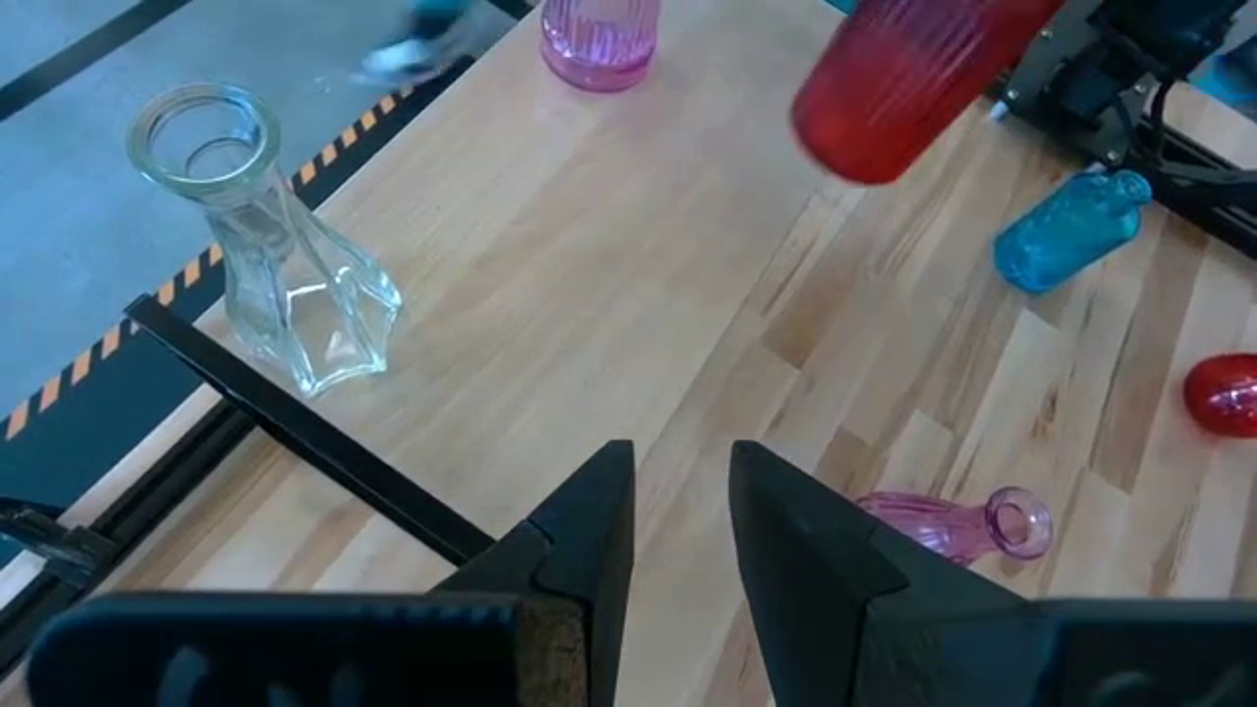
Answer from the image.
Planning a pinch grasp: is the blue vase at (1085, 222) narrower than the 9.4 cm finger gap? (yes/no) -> Yes.
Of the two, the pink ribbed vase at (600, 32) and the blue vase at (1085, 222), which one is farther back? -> The blue vase.
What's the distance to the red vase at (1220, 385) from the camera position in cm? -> Roughly 49.8 cm.
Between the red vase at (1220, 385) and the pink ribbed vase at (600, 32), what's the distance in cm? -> Roughly 54.5 cm.
